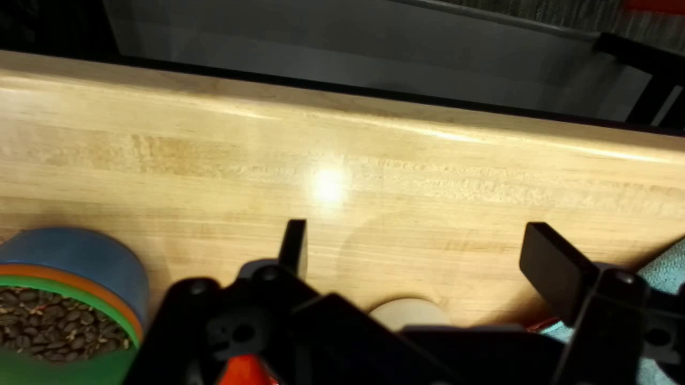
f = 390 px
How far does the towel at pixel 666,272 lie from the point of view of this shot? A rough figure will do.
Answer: 13 in
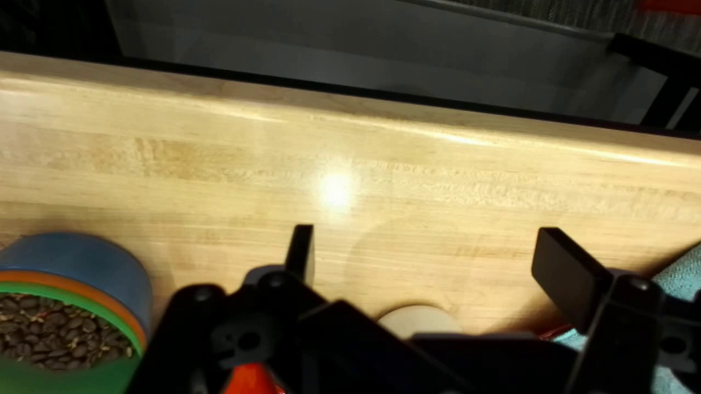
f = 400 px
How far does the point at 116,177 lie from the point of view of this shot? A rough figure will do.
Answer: 9 in
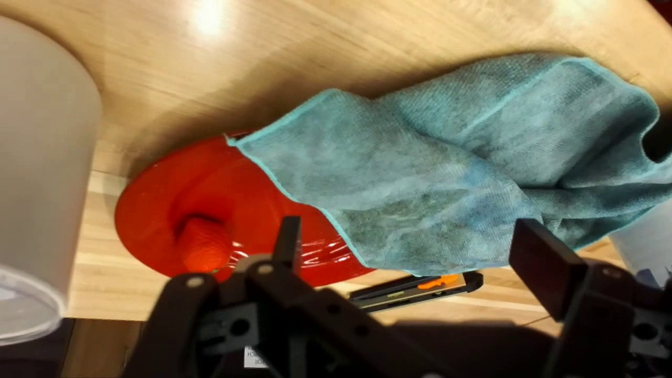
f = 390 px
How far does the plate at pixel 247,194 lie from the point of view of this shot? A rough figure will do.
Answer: 12 in
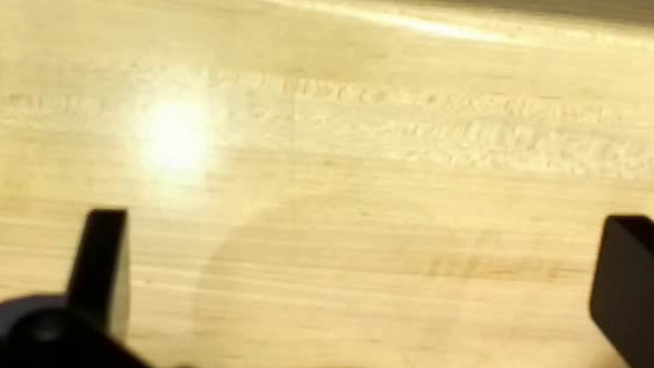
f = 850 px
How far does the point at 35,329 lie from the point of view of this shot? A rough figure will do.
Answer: 4 in
